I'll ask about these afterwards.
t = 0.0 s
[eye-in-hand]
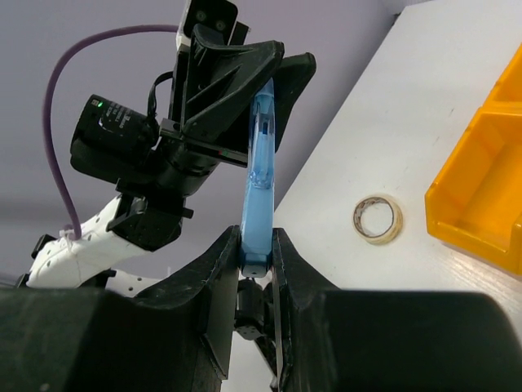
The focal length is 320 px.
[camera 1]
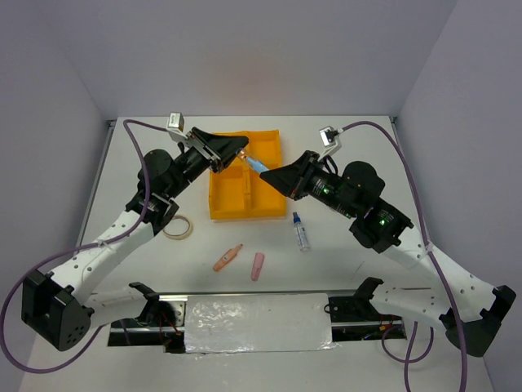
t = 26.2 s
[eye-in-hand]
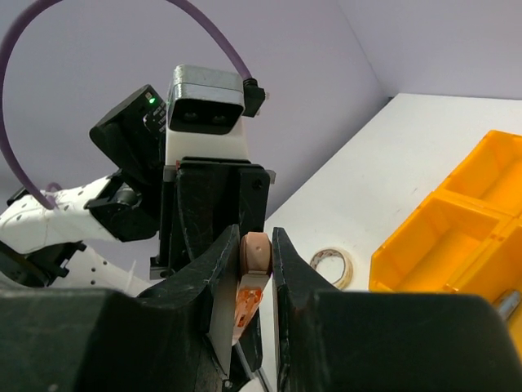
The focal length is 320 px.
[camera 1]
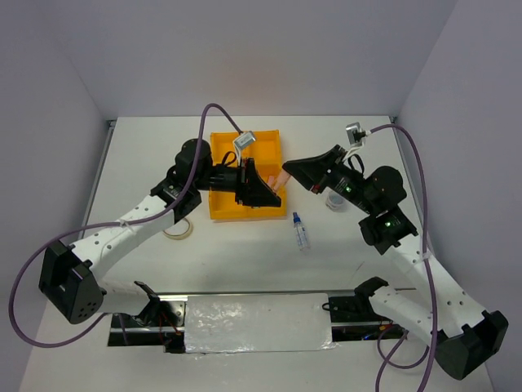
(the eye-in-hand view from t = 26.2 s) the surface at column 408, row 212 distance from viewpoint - 23.2 in.
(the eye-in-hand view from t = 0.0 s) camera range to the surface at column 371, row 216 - 22.9 in.
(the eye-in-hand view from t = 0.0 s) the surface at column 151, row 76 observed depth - 25.4 in.
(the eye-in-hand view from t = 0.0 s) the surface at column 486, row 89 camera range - 20.3 in.
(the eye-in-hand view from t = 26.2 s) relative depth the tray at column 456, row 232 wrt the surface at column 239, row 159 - 10.6 in.
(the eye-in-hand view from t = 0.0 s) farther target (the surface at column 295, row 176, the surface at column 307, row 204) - The surface at column 295, row 176.
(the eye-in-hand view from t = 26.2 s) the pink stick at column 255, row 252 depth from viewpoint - 4.3 in.
